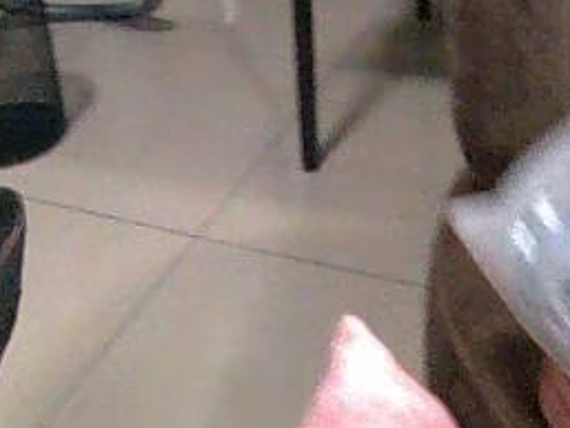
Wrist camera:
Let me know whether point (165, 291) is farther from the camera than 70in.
No
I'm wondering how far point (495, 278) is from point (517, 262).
20mm
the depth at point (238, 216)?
1229mm
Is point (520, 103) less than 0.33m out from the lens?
No
